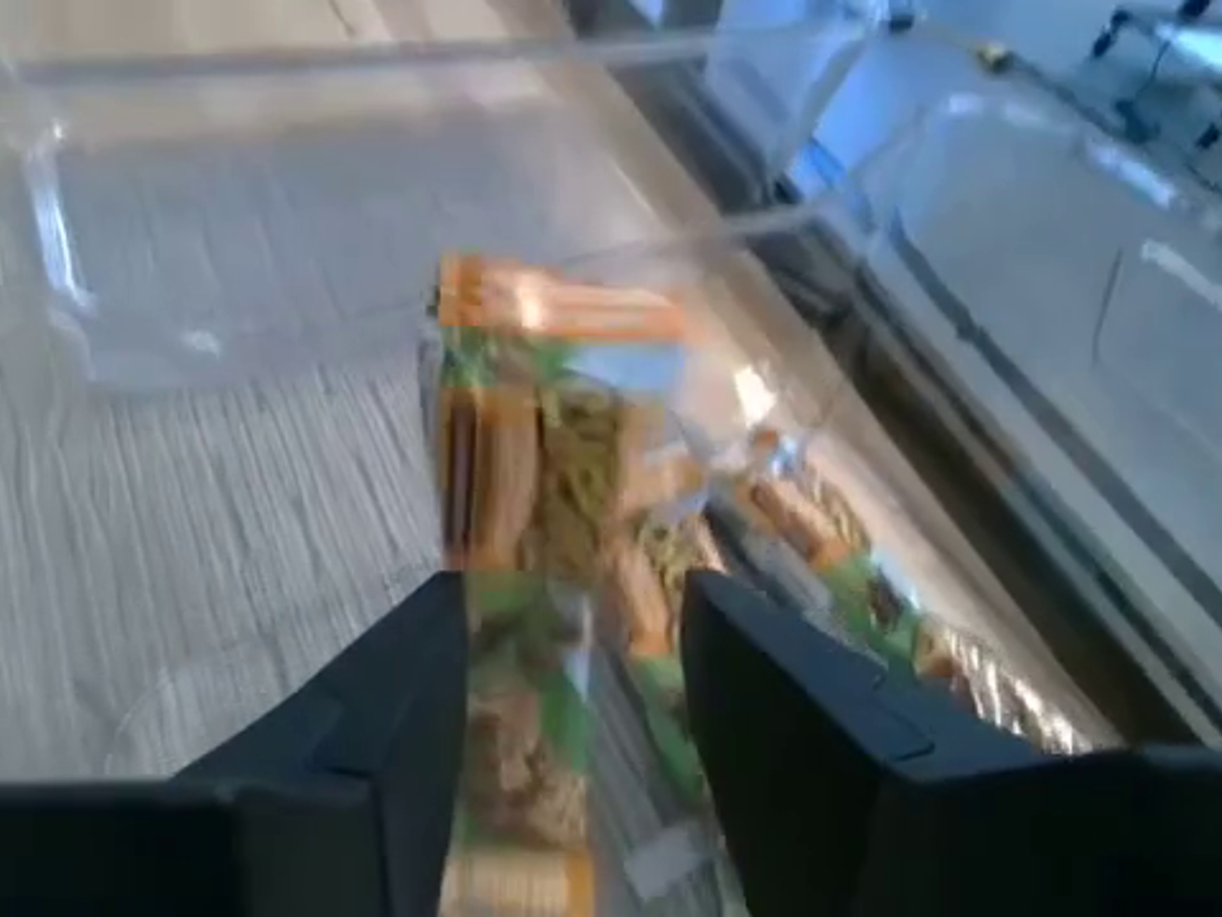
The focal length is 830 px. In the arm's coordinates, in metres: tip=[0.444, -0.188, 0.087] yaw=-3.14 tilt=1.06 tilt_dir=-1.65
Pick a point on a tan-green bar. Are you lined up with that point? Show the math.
Tan-green bar: pixel (548, 485)
Where the gripper would land if lowered vertically: (574, 600)
Error right in the picture ≈ -0.006 m
Error up in the picture ≈ 0.007 m
Picture right, in the arm's axes = (cos(yaw), sin(yaw)) = (cos(-3.14), sin(-3.14)) = (-1.000, -0.002)
Picture up, in the arm's axes = (-sin(yaw), cos(yaw)) = (0.002, -1.000)
Move = error right × picture right + error up × picture up = -0.006 × (-1.000, -0.002) + 0.007 × (0.002, -1.000) = (0.006, -0.007) m
New position = tip + move = (0.444, -0.188) + (0.006, -0.007) = (0.450, -0.195) m
Length of the move = √(0.006² + (-0.007)²) = 0.009 m
Lined up (within 0.02 m)? 0.009 < 0.02, so yes
